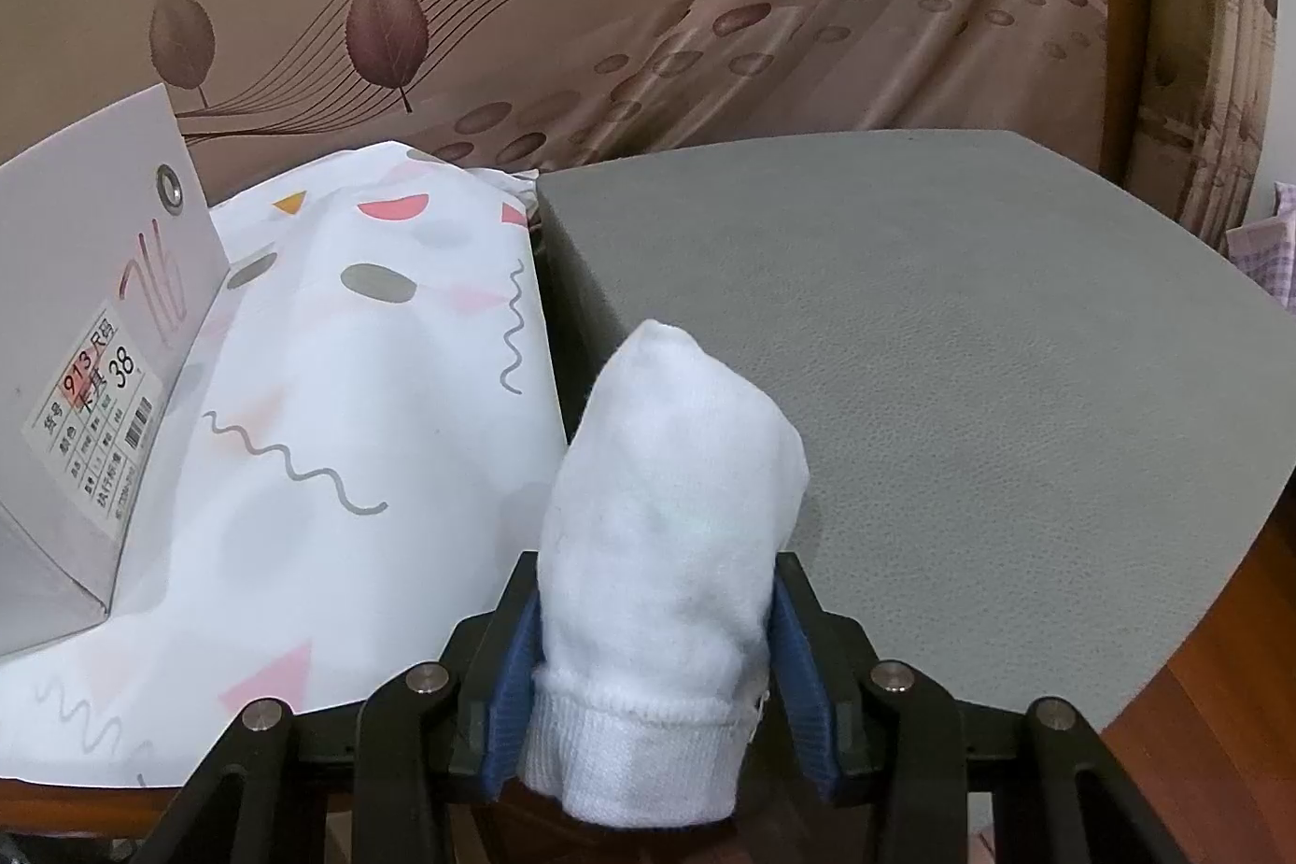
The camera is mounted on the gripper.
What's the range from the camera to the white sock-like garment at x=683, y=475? 0.098 m
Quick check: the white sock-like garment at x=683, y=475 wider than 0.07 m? No
